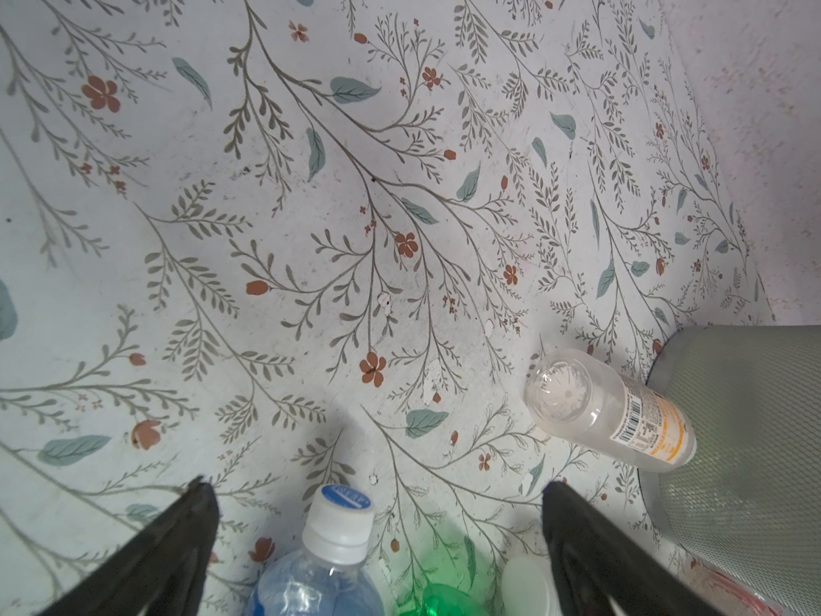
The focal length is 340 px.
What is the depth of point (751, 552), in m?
0.262
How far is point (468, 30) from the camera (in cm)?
24.3
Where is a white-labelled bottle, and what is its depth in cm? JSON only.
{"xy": [588, 405], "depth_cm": 21.3}
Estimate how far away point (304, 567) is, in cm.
15.5
